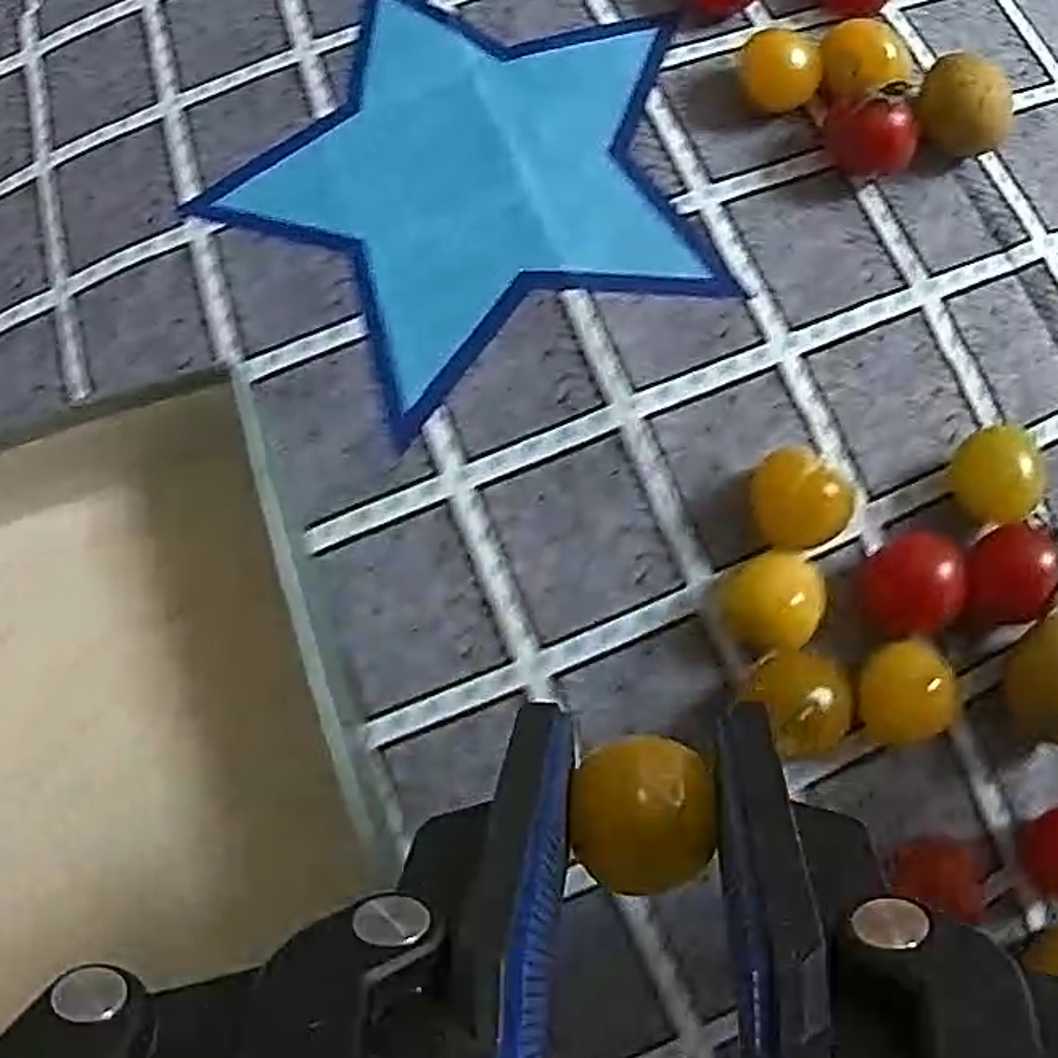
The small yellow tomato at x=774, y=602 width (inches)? 0.8 in
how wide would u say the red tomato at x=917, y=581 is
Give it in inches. 0.9 in
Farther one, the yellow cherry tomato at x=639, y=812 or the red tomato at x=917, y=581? The red tomato
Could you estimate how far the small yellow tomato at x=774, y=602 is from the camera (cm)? 19.2 cm
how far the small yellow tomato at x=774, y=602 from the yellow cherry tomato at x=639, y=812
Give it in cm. 8.8 cm
